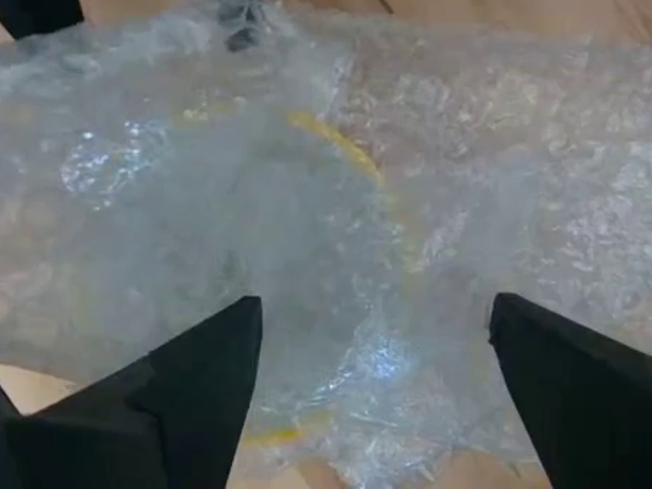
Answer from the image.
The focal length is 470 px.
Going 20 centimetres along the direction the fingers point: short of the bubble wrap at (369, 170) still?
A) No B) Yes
A) No
